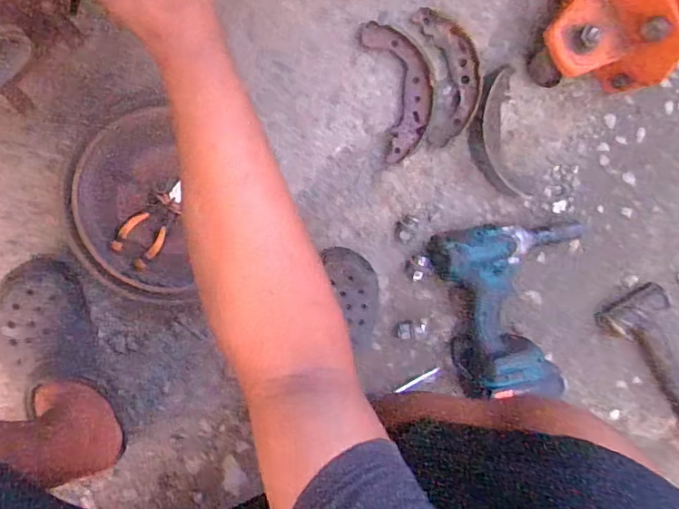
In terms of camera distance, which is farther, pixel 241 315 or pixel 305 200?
pixel 305 200

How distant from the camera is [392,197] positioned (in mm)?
695

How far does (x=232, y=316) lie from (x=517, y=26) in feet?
1.976

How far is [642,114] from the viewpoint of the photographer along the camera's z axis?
2.628ft

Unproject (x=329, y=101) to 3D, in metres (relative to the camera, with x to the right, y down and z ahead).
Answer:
(-0.014, -0.200, 0.657)

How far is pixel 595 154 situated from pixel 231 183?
626 millimetres

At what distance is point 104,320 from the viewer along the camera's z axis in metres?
0.631

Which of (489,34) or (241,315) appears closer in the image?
(241,315)

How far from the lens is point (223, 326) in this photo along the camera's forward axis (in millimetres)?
325

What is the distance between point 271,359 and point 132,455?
472 millimetres

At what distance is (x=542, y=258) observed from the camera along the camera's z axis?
2.499 ft

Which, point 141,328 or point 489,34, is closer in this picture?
point 141,328

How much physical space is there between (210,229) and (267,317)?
0.066 metres

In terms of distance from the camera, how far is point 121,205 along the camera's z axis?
24.62 inches

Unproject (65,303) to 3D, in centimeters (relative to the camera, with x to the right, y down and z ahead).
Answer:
(-34.3, 6.2, 59.7)

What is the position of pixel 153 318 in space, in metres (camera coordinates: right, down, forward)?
(-0.252, 0.086, 0.660)

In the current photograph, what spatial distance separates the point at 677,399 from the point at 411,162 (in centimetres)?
52.5

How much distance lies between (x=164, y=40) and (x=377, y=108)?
0.430 metres

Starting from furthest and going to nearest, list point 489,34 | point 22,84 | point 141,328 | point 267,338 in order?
point 489,34 → point 141,328 → point 22,84 → point 267,338

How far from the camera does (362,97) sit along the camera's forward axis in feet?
2.176

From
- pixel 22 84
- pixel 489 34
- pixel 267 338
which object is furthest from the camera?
pixel 489 34

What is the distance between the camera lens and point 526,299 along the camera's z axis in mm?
772

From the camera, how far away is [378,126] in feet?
2.185
